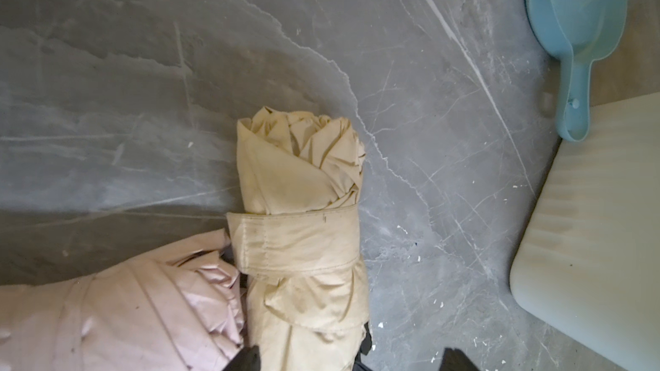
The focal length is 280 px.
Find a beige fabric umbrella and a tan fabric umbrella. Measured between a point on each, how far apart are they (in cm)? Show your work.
Beige fabric umbrella: at (79, 356), depth ≈ 10.7 cm
Tan fabric umbrella: at (300, 152), depth ≈ 13.1 cm
Difference in the image plane ≈ 11.1 cm
Depth difference = 13.1 - 10.7 = 2.4 cm
Distance = √(difference in the image plane² + depth difference²) = √(11.1² + 2.4²) = 11.4 cm
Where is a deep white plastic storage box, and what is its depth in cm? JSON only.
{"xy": [627, 268], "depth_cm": 20.2}
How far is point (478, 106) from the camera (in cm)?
24.2
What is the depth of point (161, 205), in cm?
15.5
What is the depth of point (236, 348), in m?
0.137
